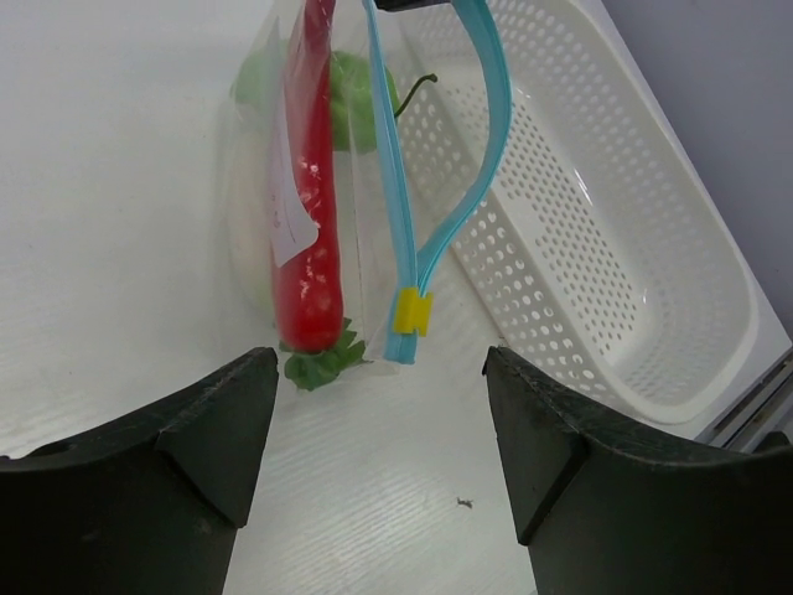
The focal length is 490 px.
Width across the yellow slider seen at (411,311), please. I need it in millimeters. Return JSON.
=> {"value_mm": 11}
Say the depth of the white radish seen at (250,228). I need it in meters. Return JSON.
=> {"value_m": 0.297}
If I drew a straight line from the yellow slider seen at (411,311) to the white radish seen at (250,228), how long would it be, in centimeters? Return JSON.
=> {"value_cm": 18.1}
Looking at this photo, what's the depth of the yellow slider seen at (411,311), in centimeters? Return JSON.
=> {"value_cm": 15.1}
